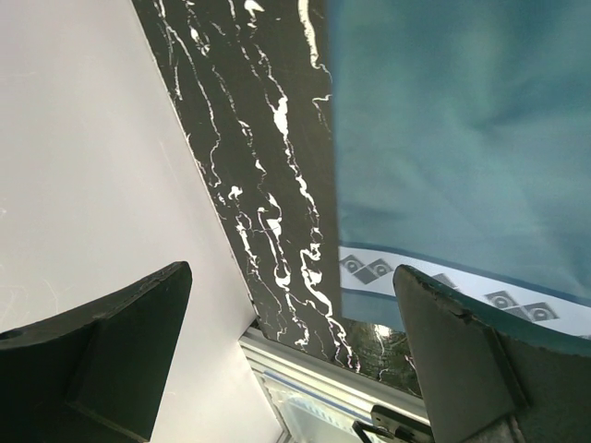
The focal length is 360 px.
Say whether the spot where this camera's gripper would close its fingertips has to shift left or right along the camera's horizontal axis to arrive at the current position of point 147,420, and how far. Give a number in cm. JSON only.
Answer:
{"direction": "left", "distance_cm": 4.3}

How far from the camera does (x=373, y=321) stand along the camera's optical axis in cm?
33.8

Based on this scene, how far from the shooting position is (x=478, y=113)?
0.186m

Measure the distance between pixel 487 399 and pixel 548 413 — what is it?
18 mm

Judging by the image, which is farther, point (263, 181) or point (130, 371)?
point (263, 181)

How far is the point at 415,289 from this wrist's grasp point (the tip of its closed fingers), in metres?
0.049

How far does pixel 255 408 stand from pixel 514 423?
2.013ft

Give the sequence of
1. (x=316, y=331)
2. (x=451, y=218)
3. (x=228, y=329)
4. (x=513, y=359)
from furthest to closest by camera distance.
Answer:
(x=228, y=329)
(x=316, y=331)
(x=451, y=218)
(x=513, y=359)

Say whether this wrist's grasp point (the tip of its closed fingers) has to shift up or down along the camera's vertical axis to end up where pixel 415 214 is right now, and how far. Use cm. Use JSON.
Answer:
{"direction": "up", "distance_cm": 2.6}

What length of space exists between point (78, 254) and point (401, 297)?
0.299 m

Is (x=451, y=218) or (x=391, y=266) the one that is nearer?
(x=451, y=218)

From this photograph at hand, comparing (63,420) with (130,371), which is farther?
(130,371)

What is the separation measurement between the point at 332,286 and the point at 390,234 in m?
0.096

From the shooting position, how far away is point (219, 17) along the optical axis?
9.25 inches

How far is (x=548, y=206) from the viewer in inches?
7.66

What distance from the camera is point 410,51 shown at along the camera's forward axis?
0.187 meters

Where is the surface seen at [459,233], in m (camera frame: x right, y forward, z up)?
(0.106, 0.234, -0.005)

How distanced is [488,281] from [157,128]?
320 mm

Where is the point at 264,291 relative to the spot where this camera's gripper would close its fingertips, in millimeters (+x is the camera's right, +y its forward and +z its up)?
(-35, 264, -57)

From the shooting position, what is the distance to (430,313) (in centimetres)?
11.2

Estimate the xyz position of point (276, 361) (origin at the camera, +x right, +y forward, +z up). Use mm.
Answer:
(-29, 511, -194)

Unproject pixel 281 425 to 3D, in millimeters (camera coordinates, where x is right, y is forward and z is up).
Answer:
(-30, 682, -384)

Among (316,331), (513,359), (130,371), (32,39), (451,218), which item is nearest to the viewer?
(513,359)

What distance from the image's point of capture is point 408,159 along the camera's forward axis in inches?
8.77

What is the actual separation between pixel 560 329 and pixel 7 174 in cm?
41.0

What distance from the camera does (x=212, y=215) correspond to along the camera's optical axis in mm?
382

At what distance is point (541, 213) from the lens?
0.653 feet
